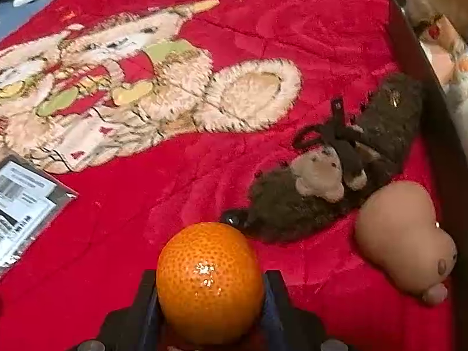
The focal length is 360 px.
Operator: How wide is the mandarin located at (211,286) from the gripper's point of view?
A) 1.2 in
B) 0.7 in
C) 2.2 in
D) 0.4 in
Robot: A)
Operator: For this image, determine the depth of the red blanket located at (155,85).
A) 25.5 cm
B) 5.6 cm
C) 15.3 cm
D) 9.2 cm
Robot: A)
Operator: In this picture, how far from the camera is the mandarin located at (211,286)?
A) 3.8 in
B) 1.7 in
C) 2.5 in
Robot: A)
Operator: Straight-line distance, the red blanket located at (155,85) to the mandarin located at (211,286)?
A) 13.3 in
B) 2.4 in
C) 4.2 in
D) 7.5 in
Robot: D)
